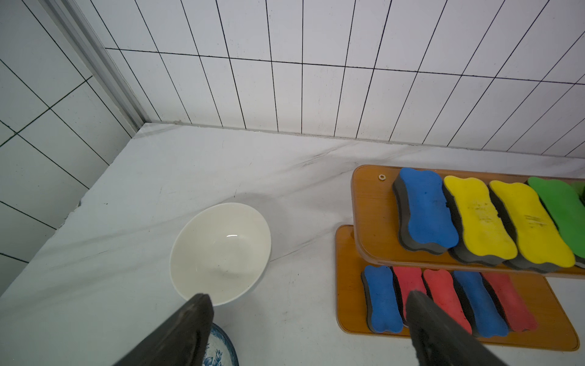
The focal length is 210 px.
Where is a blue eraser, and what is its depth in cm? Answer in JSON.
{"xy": [427, 209], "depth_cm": 16.5}
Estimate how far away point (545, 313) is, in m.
0.260
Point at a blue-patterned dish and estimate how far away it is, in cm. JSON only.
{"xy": [221, 348], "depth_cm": 22.0}
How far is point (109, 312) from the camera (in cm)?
25.9
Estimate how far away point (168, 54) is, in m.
0.383
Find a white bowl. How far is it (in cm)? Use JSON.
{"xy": [221, 250], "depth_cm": 29.7}
